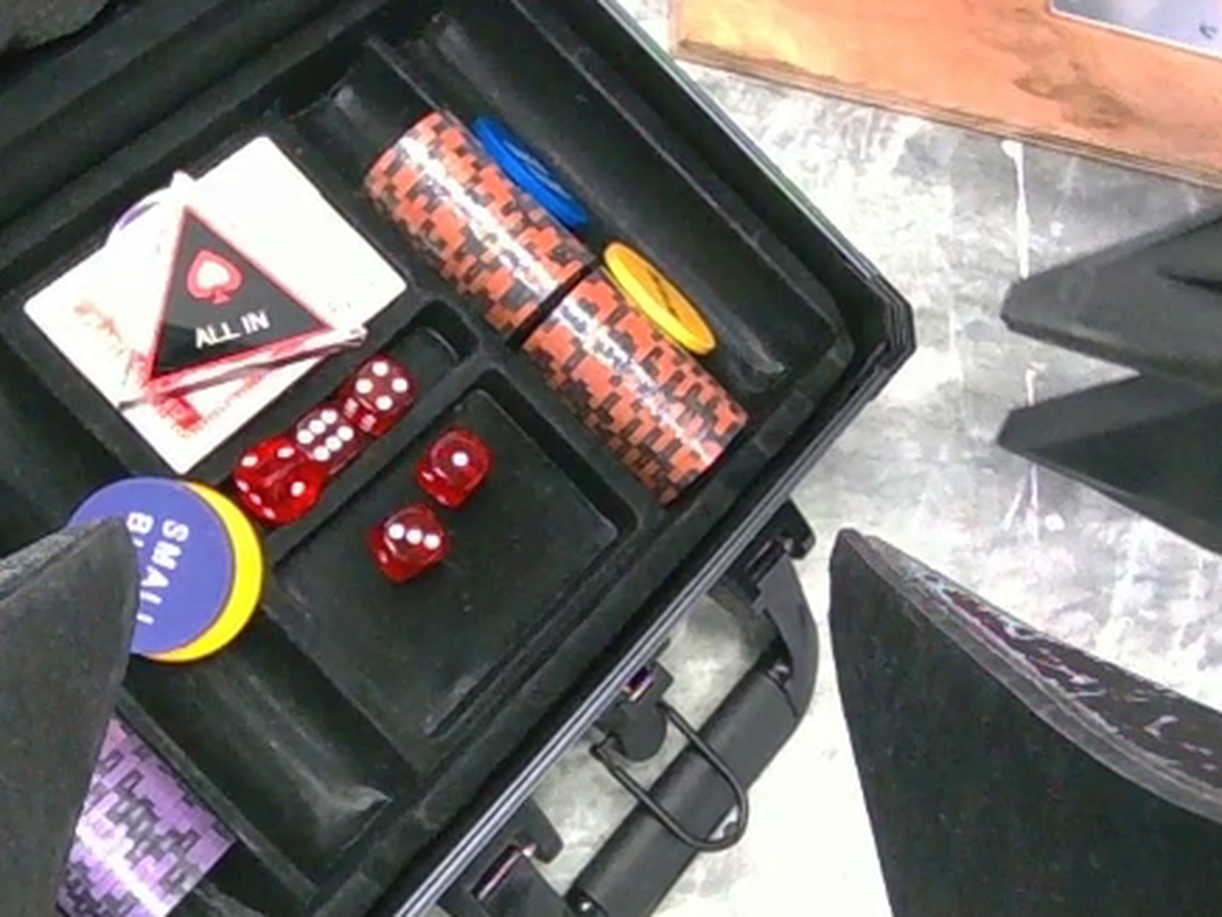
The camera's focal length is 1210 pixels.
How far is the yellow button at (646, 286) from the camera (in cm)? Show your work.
Physical span ~ 4.8 cm
Edges: (607, 247), (712, 352)
Apparent span = sqrt((712 - 607)**2 + (352 - 247)**2) = 148 px
Distance from the camera = focal length * physical span / apparent span = 1210 * 4.8 / 148 = 39.2 cm
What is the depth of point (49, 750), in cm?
12.3
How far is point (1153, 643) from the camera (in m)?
0.45
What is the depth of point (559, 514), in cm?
38.5
